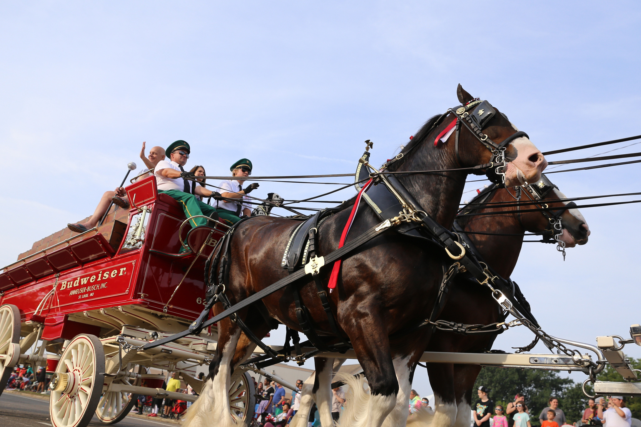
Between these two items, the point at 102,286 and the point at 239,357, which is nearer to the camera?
the point at 239,357

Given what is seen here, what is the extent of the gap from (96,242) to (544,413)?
347 inches

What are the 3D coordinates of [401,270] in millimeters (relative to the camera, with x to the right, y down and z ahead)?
(575, 405, 4105)

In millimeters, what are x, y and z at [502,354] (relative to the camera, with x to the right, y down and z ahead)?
(1423, 1101, 4461)

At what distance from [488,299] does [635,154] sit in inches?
75.4

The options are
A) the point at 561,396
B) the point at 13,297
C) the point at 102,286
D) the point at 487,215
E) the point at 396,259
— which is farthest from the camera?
the point at 561,396

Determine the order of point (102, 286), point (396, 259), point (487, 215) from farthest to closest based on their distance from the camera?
1. point (102, 286)
2. point (487, 215)
3. point (396, 259)

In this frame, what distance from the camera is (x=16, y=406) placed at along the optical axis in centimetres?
1141

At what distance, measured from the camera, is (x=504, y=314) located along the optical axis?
5407 mm

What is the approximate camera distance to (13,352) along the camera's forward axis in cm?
797

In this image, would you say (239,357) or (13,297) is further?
(13,297)

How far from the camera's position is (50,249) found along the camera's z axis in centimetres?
865

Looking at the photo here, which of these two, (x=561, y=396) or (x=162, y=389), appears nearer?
(x=162, y=389)

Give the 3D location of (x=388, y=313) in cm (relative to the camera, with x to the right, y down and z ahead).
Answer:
(48, 72, 412)

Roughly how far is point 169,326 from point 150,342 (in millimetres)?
802

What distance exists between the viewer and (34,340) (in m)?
8.67

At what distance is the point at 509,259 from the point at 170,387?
12.2 meters

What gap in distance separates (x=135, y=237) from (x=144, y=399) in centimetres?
1498

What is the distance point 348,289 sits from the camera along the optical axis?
431cm

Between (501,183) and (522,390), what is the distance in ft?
222

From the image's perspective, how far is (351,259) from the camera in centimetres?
434

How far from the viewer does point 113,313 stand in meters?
7.25

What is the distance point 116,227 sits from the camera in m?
7.47
